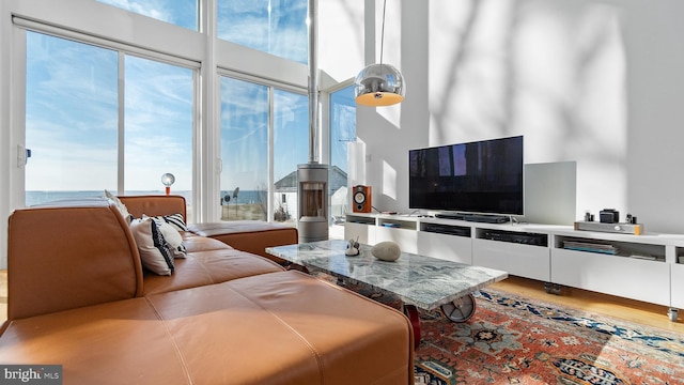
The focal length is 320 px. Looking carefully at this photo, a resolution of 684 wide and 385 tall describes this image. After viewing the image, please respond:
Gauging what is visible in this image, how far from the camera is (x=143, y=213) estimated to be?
3.02m

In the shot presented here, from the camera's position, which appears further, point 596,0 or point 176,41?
point 176,41

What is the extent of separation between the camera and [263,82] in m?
5.16

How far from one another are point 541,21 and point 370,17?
2.53m

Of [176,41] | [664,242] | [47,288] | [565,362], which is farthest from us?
[176,41]

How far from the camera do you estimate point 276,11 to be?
17.6ft

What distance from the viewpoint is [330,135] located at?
19.0 ft

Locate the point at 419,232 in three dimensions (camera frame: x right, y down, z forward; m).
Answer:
(0.84, 0.44, 3.49)

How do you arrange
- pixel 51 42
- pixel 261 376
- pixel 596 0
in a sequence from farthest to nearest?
1. pixel 51 42
2. pixel 596 0
3. pixel 261 376

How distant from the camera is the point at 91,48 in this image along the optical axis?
148 inches

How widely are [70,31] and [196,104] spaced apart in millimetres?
1469

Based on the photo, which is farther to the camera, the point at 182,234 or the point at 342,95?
the point at 342,95

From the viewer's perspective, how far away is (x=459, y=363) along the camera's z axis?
4.82ft

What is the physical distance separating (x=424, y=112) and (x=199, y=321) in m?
3.66

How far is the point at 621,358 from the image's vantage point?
151 centimetres

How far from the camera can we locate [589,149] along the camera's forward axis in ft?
8.73

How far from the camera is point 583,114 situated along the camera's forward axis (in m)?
2.69

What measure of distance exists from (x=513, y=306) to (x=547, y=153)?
4.91ft

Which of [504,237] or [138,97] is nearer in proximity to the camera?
[504,237]

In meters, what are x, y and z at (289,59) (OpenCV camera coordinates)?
(-0.89, -2.25, 5.41)

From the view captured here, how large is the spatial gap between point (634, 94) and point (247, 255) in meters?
3.08

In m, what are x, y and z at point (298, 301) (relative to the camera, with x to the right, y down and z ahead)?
(-0.16, 0.40, 1.18)

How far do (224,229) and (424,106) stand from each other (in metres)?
2.77
